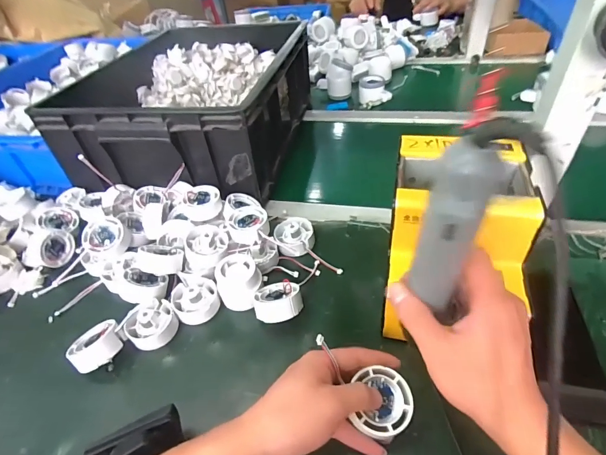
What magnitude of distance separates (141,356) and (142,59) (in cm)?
65.7

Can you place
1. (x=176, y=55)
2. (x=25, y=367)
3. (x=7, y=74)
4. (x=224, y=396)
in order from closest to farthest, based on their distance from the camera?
(x=224, y=396)
(x=25, y=367)
(x=176, y=55)
(x=7, y=74)

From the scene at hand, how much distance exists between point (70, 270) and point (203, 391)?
26.7 centimetres

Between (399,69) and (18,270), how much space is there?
0.96 m

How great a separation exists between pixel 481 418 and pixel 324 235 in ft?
1.01

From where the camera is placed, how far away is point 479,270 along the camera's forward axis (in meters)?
0.24

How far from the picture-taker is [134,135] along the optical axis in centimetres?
50.9

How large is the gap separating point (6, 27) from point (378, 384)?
1.32 m

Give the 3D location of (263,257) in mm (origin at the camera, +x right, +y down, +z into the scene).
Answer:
(-52, 39, 477)

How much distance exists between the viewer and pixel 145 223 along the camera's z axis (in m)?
0.52

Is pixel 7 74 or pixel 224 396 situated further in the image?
pixel 7 74

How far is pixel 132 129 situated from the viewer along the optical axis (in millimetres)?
505

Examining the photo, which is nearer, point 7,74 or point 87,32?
point 7,74

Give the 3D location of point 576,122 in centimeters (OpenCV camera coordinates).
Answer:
(28.2, -10.8, 36.9)

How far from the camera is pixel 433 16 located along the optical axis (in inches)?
48.00

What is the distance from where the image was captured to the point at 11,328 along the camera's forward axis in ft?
1.56

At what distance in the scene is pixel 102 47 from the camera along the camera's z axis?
937 millimetres

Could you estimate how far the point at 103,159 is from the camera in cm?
55.9

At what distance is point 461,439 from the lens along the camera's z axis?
0.30 meters

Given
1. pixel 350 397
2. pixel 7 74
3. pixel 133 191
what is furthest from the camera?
pixel 7 74

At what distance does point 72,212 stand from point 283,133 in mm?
383

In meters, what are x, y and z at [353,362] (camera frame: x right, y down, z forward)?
(0.044, 0.118, 0.313)

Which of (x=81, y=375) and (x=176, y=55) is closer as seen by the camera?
(x=81, y=375)
